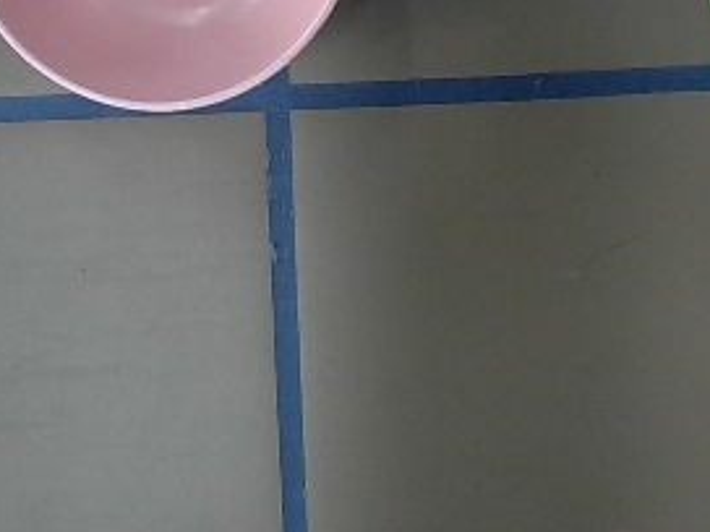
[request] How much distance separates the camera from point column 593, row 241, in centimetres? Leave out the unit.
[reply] 46.8
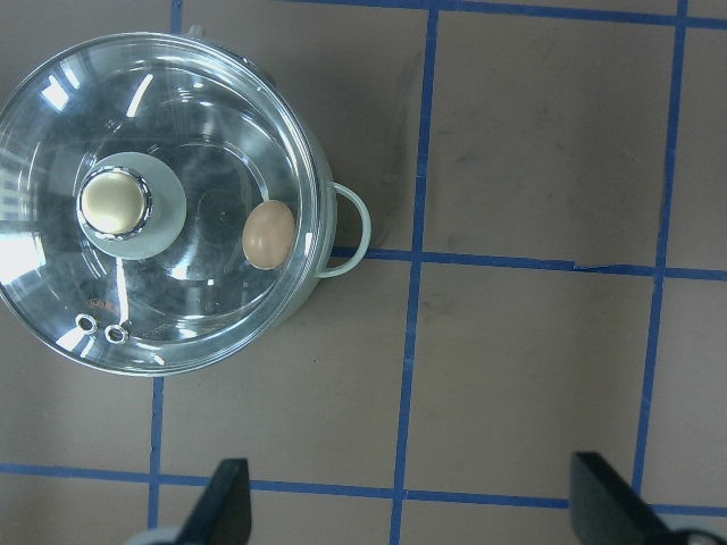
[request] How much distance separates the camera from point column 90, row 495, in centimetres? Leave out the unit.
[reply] 52.3
